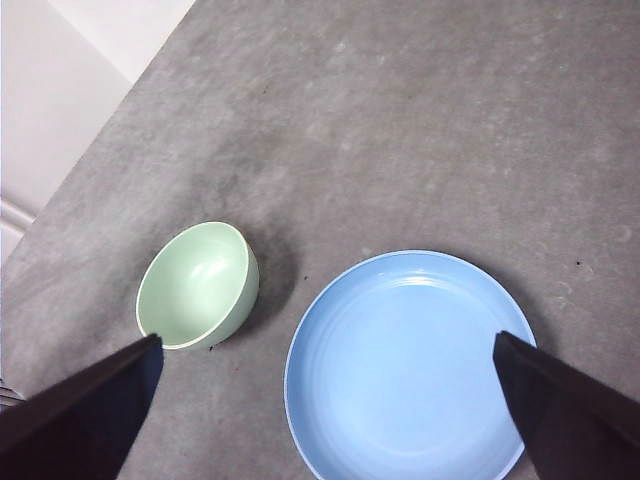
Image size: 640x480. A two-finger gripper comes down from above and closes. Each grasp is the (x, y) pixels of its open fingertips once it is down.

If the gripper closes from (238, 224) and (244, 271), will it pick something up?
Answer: No

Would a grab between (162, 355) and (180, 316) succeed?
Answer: Yes

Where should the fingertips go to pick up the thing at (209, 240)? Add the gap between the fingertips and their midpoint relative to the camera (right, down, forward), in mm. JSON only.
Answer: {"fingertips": [[225, 272], [256, 222]], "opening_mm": 64, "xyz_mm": [-94, 9, 487]}

